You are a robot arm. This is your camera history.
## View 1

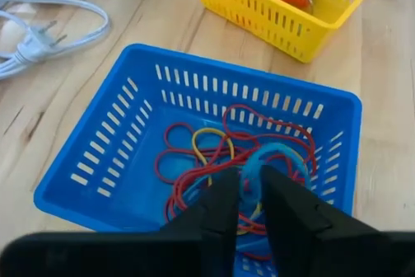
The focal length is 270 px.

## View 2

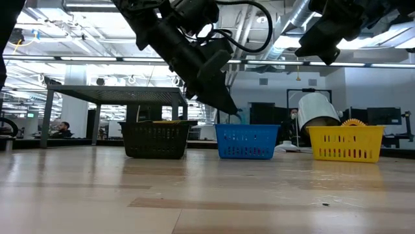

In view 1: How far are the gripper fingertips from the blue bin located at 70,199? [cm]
My estimate: 11 centimeters.

